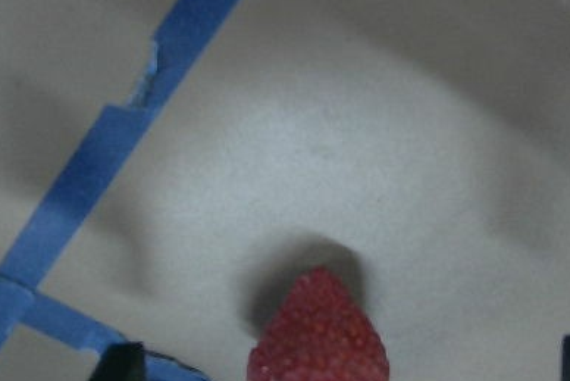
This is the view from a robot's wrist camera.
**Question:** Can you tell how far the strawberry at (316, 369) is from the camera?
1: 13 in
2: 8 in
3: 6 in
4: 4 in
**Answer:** 3

